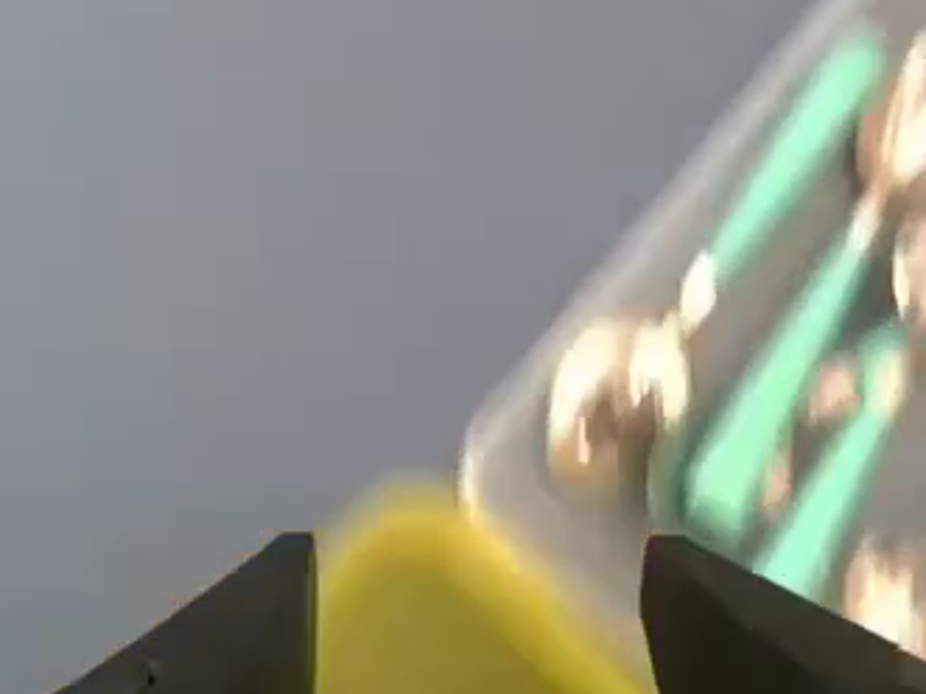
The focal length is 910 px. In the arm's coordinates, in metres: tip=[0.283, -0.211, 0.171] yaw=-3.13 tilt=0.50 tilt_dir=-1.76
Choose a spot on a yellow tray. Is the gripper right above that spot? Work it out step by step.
Yellow tray: at (437, 659)
Spot straight below the gripper: (376, 554)
Offset right in the image ≈ 0.019 m
Offset up in the image ≈ -0.032 m
Image right, in the arm's axes = (cos(yaw), sin(yaw)) = (cos(-3.13), sin(-3.13)) = (-1.000, -0.012)
Image up, in the arm's axes = (-sin(yaw), cos(yaw)) = (0.012, -1.000)
Move = offset right × image right + offset up × image up = 0.019 × (-1.000, -0.012) + (-0.032) × (0.012, -1.000) = (-0.019, 0.032) m
New position = tip + move = (0.283, -0.211) + (-0.019, 0.032) = (0.264, -0.179) m
Distance to move = √((-0.019)² + 0.032²) = 0.037 m
Lined up (within 0.02 m)? 0.037 ≥ 0.02, so no
